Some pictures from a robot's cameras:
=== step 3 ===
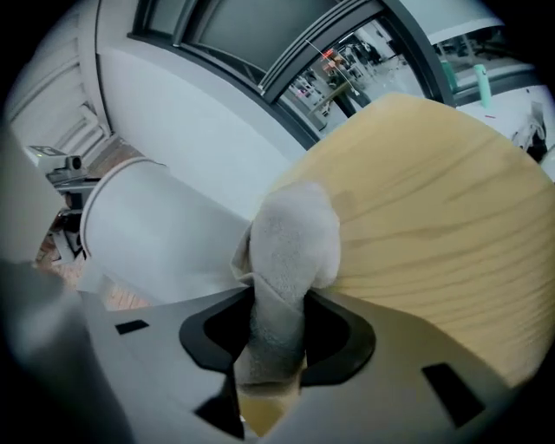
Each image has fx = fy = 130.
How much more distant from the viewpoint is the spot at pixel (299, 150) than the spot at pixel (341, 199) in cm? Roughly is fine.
about 63 centimeters
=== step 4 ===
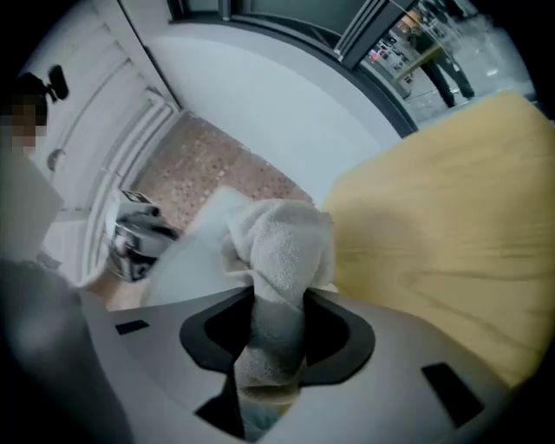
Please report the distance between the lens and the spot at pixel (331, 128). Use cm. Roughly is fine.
about 59 centimeters
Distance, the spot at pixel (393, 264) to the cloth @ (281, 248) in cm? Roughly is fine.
about 16 centimeters
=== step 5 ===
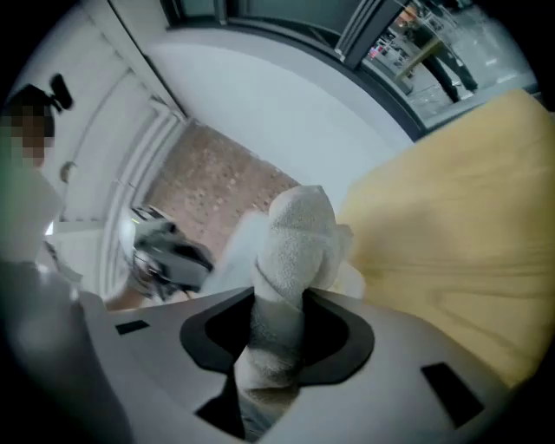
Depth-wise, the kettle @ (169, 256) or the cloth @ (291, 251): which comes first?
the cloth
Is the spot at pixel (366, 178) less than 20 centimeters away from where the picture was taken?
no
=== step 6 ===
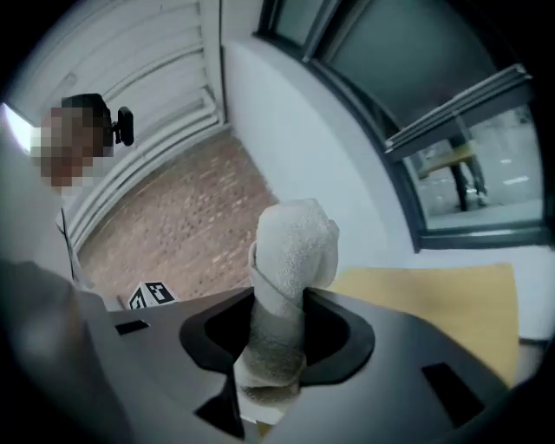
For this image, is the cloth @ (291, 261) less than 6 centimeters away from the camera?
no
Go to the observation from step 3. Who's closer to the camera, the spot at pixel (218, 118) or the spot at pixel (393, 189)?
the spot at pixel (393, 189)
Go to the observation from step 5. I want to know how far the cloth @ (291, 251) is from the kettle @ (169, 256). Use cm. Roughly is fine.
about 17 centimeters
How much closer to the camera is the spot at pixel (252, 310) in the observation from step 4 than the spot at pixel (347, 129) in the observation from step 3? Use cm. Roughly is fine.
17 centimeters
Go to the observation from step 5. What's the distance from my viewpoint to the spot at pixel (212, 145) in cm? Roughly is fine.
about 143 centimeters
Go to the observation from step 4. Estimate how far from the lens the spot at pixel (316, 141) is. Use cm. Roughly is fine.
about 75 centimeters
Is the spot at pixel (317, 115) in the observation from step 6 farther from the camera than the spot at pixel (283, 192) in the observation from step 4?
no
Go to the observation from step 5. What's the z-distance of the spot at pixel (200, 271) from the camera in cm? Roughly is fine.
about 15 centimeters
